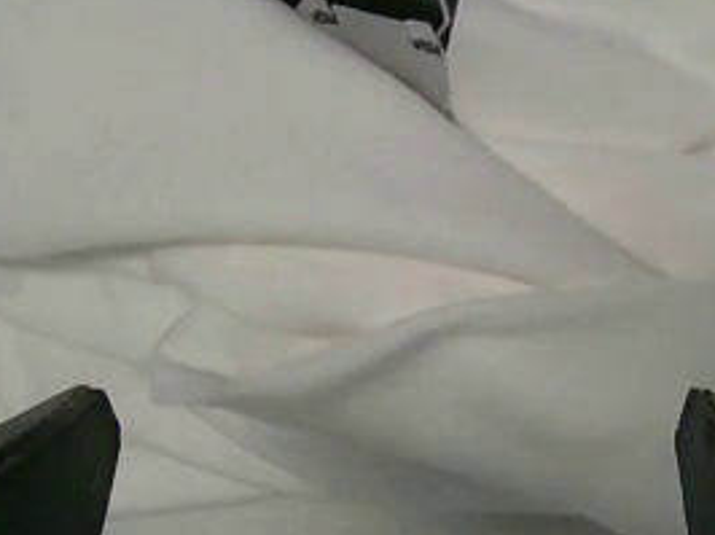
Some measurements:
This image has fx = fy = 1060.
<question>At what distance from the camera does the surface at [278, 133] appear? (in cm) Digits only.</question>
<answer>18.1</answer>
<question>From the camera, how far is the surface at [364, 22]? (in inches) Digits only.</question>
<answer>7.4</answer>
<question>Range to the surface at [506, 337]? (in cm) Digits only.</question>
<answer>17.4</answer>
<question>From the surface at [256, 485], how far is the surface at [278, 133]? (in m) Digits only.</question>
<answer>0.104</answer>
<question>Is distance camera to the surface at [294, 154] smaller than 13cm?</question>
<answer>No</answer>
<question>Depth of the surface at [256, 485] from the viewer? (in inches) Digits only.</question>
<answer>10.0</answer>
